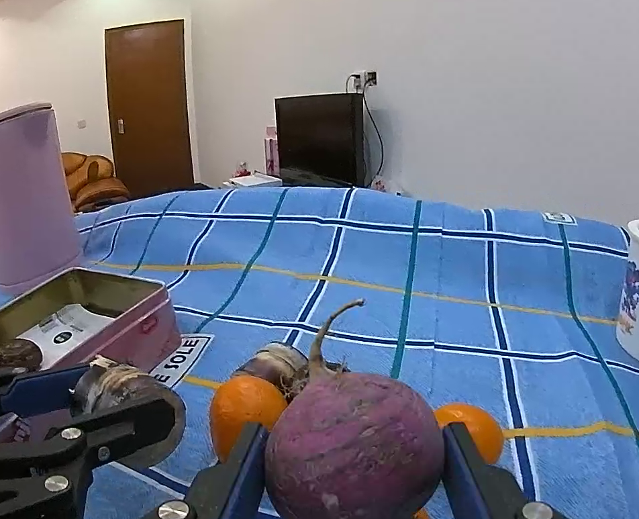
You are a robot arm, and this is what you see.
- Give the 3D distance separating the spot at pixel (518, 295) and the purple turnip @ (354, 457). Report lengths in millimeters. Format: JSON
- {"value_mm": 305}
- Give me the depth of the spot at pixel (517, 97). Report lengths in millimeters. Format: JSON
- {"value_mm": 1208}
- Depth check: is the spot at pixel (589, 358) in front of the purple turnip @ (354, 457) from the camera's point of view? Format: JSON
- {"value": false}
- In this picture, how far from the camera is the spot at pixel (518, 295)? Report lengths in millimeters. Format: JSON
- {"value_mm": 338}
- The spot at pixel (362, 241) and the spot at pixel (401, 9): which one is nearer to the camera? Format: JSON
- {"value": "spot at pixel (362, 241)"}
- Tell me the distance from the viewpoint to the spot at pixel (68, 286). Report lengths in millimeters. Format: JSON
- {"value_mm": 344}
